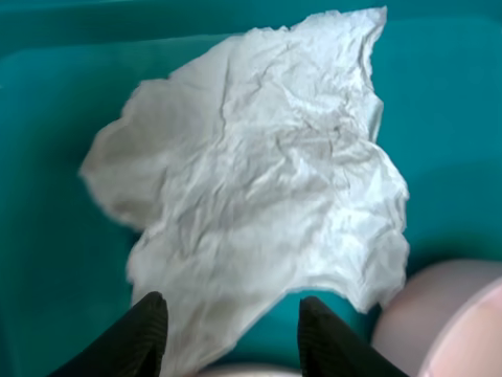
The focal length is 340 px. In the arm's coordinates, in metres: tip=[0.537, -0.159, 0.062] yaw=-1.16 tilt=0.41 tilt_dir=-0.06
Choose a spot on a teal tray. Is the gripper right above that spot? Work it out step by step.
Teal tray: pixel (22, 72)
Going straight down, the gripper lands at: (211, 261)
Error right in the picture ~ -0.074 m
Error up in the picture ~ 0.076 m
Picture right, in the arm's axes = (cos(yaw), sin(yaw)) = (cos(-1.16), sin(-1.16)) = (0.399, -0.917)
Picture up, in the arm's axes = (-sin(yaw), cos(yaw)) = (0.917, 0.399)
Move = error right * picture right + error up * picture up = -0.074 * (0.399, -0.917) + 0.076 * (0.917, 0.399) = (0.040, 0.098) m
Goal = tip + move = (0.537, -0.159) + (0.040, 0.098) = (0.577, -0.061) m
Length of the move = sqrt(0.040**2 + 0.098**2) = 0.106 m
Lined up (within 0.02 m)? 0.106 >= 0.02, so no
